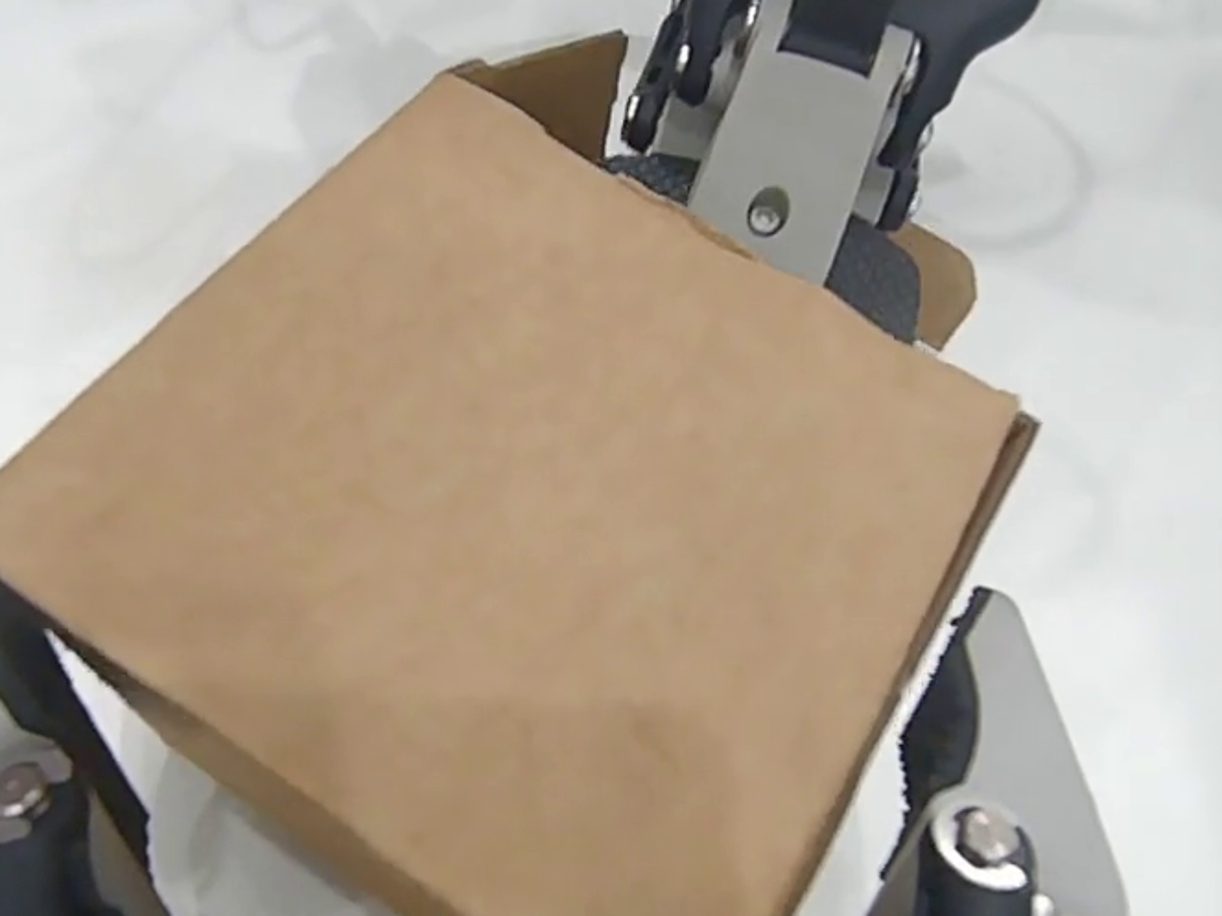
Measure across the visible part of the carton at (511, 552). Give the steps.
True span ~ 9.2 cm
Edge pixels: (144, 338), (863, 758)
Apparent span = sqrt((863 - 144)**2 + (758 - 338)**2) = 833 px
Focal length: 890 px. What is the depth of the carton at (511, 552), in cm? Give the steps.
Depth = focal length * true span / apparent span = 890 * 9.2 / 833 = 9.8 cm
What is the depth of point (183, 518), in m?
0.093
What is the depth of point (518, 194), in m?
0.112
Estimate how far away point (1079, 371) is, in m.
0.205
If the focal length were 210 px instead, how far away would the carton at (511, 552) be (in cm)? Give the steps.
Depth = focal length * true span / apparent span = 210 * 9.2 / 833 = 2.3 cm
